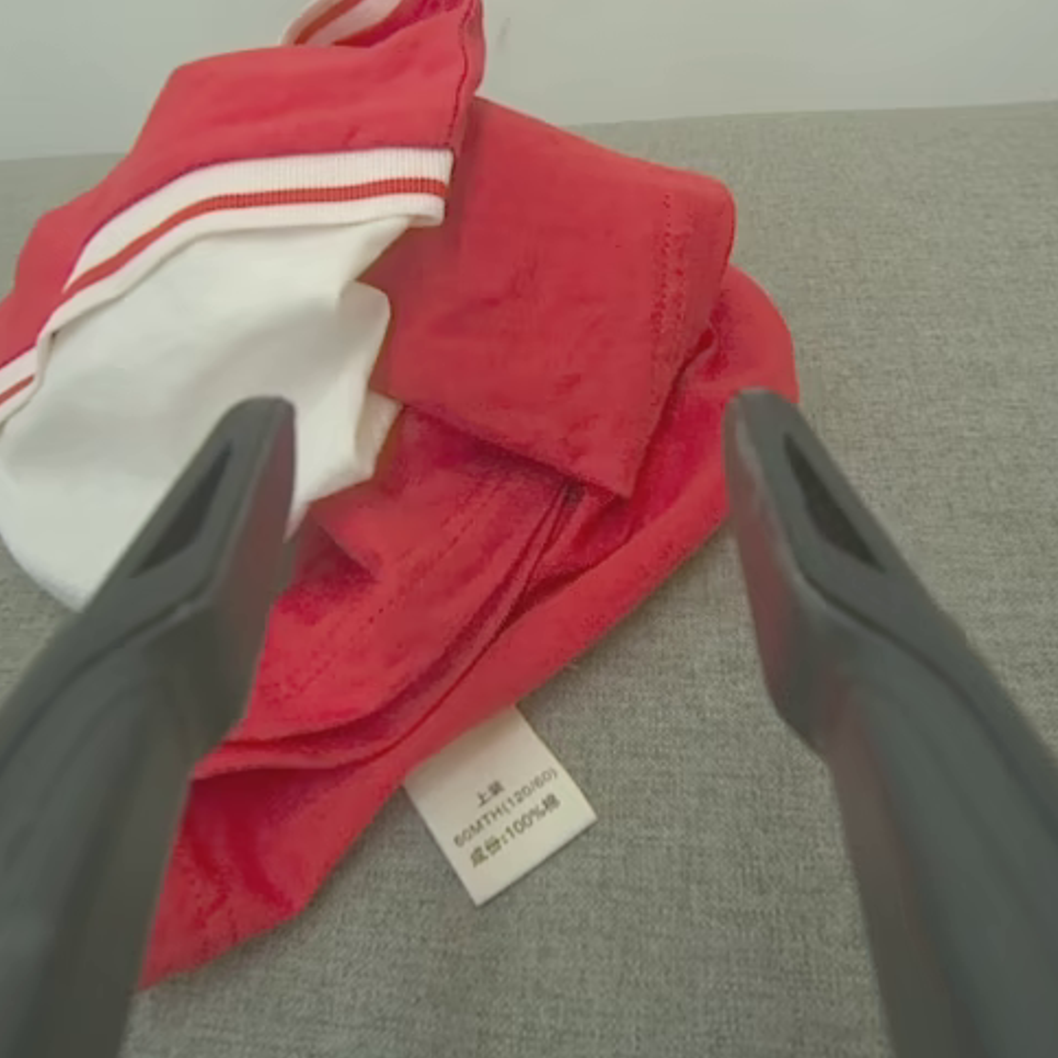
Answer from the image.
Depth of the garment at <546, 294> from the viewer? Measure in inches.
8.6 in from the camera.

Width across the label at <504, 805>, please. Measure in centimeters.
It measures about 2.6 cm.

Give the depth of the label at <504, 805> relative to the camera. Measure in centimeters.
Around 19.3 cm.

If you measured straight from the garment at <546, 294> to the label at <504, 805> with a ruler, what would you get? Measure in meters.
I'd say 0.099 m.

